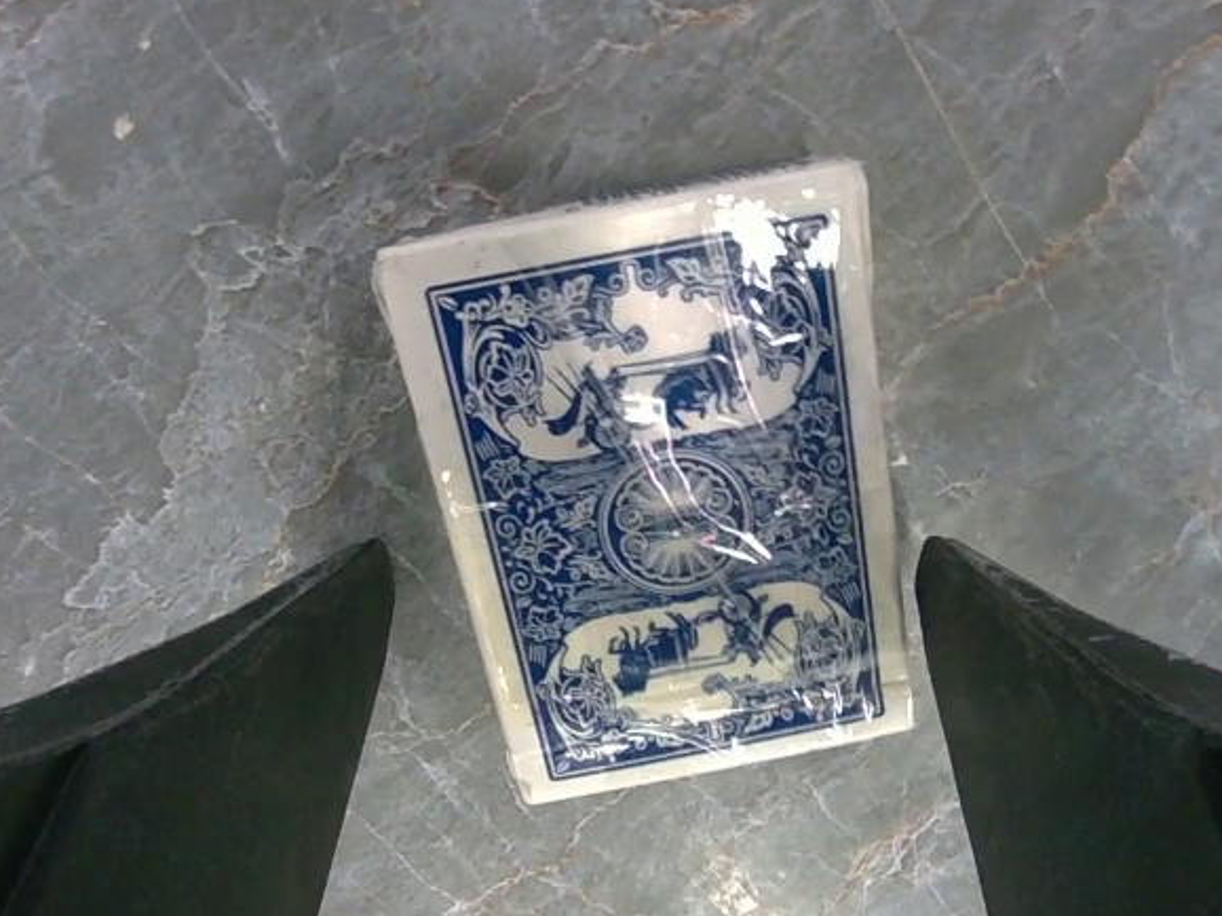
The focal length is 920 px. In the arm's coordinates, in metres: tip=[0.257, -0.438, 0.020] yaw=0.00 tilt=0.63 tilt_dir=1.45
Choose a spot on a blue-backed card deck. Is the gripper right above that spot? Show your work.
Blue-backed card deck: pixel (634, 336)
Going straight down, the gripper lands at: (652, 564)
Error right in the image ≈ -0.004 m
Error up in the image ≈ 0.039 m
Image right, in the arm's axes = (cos(yaw), sin(yaw)) = (cos(0.00), sin(0.00)) = (1.000, 0.000)
Image up, in the arm's axes = (-sin(yaw), cos(yaw)) = (0.000, 1.000)
Move = error right × image right + error up × image up = -0.004 × (1.000, 0.000) + 0.039 × (0.000, 1.000) = (-0.004, 0.039) m
Target = tip + move = (0.257, -0.438) + (-0.004, 0.039) = (0.253, -0.399) m
Length of the move = √((-0.004)² + 0.039²) = 0.039 m
Lined up (within 0.02 m)? 0.039 ≥ 0.02, so no
